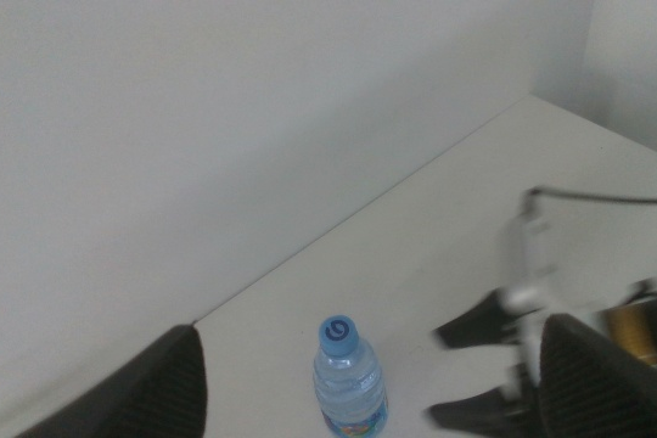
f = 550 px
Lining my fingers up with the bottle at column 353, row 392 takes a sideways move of 0.5 centimetres to the left.
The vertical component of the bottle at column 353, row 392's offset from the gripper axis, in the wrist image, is 24.6 centimetres down.
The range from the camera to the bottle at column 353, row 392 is 47.9 centimetres.
